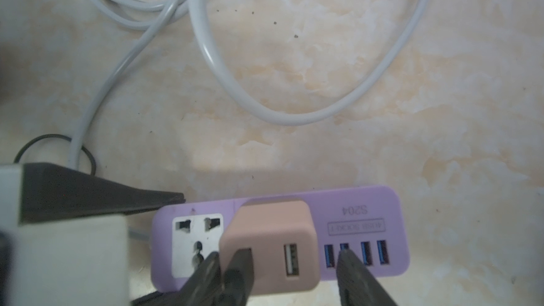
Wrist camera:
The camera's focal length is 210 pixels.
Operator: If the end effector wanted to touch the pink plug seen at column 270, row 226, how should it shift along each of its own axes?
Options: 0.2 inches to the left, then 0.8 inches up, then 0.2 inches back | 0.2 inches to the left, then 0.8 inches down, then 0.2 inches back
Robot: 0.2 inches to the left, then 0.8 inches up, then 0.2 inches back
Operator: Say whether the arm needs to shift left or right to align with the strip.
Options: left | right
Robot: right
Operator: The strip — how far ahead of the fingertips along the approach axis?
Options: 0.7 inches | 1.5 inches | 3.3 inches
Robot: 0.7 inches
